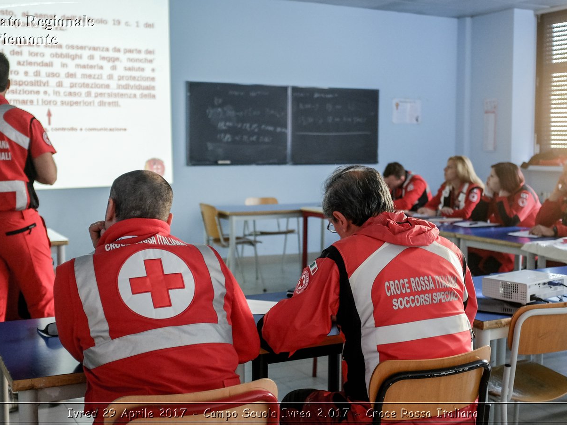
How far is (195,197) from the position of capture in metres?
6.17

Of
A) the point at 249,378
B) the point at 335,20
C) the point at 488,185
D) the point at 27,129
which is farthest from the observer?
the point at 335,20

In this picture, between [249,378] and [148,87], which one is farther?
[148,87]

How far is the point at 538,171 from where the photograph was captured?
274 inches

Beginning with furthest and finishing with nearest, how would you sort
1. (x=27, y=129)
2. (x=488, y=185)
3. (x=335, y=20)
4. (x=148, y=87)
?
(x=335, y=20)
(x=148, y=87)
(x=488, y=185)
(x=27, y=129)

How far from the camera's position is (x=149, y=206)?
1.46m

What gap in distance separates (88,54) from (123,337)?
4399mm

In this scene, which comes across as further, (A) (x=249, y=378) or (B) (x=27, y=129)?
(B) (x=27, y=129)

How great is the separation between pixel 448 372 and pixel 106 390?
78 cm

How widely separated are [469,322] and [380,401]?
410 mm

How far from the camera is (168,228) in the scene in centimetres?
147

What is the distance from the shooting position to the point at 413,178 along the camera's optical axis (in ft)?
17.7

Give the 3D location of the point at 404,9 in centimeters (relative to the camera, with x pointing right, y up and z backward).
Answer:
(140, 234, -699)

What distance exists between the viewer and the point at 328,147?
6794 mm

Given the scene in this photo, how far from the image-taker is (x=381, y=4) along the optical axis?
6.68 metres

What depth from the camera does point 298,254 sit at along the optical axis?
670 cm

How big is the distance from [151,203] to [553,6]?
6.67 meters

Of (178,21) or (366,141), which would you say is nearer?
(178,21)

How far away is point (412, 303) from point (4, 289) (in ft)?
6.31

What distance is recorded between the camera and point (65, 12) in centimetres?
500

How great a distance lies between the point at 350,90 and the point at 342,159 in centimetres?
79

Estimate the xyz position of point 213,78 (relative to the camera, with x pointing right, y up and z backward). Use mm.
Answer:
(-710, 1363, -6122)

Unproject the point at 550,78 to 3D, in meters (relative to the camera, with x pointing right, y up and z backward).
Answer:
(3.06, 1.54, -6.98)
